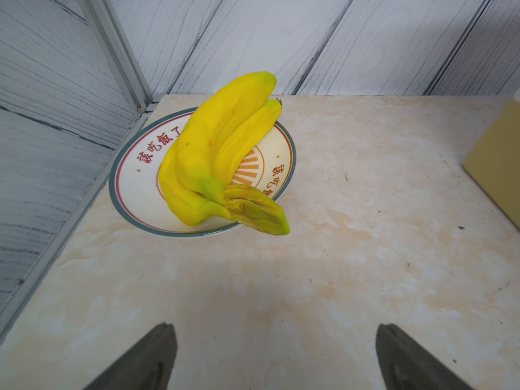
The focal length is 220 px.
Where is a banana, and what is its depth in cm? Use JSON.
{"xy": [253, 129], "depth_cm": 24.3}
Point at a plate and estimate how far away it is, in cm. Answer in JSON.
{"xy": [264, 171], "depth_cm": 24.7}
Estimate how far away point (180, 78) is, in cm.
37.5
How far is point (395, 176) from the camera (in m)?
0.253
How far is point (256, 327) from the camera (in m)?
0.164
